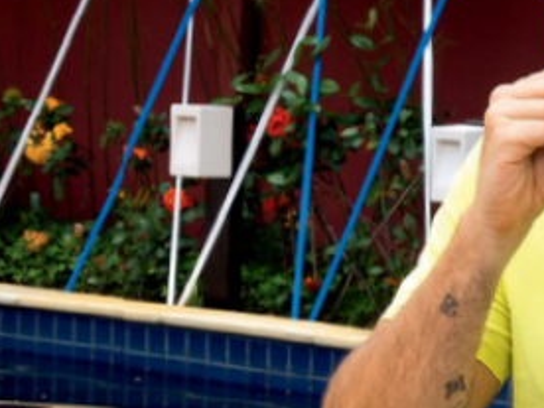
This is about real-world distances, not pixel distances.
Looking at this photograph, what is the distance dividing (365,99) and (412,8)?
816mm

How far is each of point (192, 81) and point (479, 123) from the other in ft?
6.04

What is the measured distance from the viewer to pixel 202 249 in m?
6.83

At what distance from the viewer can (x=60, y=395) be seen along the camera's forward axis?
18.9 feet

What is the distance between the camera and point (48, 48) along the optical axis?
8.40 meters

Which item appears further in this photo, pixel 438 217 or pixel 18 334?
pixel 18 334

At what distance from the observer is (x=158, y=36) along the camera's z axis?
7.97 m

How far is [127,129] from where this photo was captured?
7940 millimetres

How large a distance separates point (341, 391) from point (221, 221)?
4.67 metres

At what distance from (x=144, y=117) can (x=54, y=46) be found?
1711 mm

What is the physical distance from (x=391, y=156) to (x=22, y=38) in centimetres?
269

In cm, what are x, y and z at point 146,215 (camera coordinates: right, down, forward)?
(-49, 5, 700)

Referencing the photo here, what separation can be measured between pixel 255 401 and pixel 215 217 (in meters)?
1.03

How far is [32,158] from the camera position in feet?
24.2

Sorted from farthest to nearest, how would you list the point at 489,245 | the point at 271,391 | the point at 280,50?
the point at 280,50, the point at 271,391, the point at 489,245

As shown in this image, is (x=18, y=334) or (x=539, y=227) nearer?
(x=539, y=227)

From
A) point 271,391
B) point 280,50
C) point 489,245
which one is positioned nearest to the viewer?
point 489,245

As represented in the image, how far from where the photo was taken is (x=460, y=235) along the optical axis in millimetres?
1575

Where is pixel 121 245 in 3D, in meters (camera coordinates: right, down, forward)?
(-0.60, 0.16, 7.03)

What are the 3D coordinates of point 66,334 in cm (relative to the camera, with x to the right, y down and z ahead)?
(-75, 47, 646)

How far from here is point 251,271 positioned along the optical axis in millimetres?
6724

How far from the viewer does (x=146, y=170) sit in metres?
7.19

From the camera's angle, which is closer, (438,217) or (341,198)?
(438,217)
